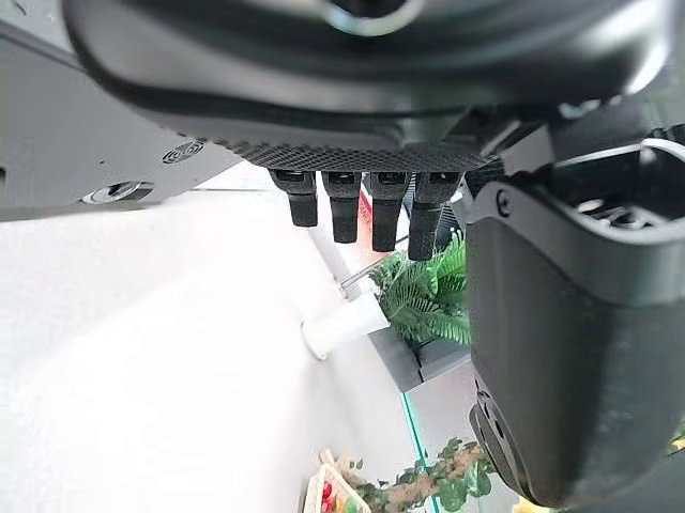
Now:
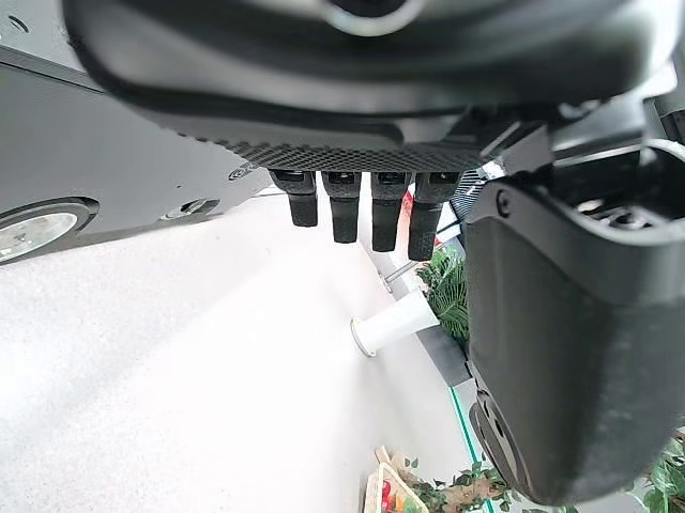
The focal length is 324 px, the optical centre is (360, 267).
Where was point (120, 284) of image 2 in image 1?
[30, 268]
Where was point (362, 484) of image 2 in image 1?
[303, 486]
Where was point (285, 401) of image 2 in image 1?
[221, 401]
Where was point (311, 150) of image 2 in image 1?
on the gripper
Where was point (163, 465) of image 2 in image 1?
[70, 464]
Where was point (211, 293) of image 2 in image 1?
[142, 285]
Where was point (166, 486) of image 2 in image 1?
[73, 486]
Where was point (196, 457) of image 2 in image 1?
[111, 457]
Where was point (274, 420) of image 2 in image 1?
[207, 420]
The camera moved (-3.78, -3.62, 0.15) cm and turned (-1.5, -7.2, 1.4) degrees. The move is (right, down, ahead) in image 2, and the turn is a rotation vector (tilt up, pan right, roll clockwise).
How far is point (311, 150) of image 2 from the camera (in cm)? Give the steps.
Same point in image 1: it moves with the camera, so can't triangulate
Depth by eye ≈ 6.8 cm
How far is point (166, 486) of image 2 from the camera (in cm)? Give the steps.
Same point in image 1: (73, 486)
Lens distortion: too large to triangulate
Depth by eye ≈ 52.3 cm
